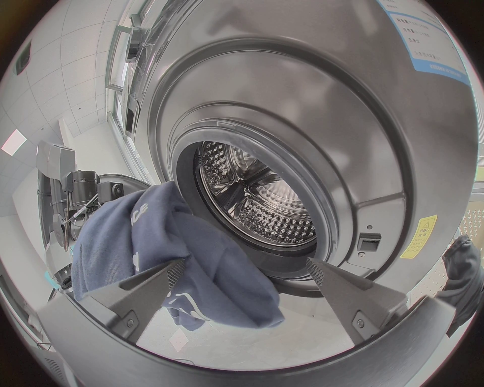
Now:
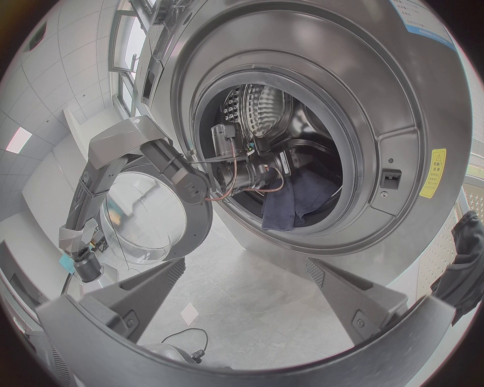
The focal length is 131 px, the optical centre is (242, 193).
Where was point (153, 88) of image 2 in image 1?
[133, 124]
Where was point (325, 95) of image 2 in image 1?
[296, 162]
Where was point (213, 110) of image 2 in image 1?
[189, 156]
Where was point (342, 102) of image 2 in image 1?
[315, 169]
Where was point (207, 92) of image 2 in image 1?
[179, 142]
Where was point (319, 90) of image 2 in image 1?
[288, 156]
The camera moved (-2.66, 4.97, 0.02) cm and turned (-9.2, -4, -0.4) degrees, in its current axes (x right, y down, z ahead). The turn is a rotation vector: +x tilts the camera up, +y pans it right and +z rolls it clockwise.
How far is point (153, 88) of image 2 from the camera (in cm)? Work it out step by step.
In image 1: (133, 124)
Lens distortion: too large to triangulate
Estimated depth ≈ 21.8 cm
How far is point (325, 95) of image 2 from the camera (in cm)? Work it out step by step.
In image 1: (296, 162)
Lens distortion: too large to triangulate
Estimated depth ≈ 8.9 cm
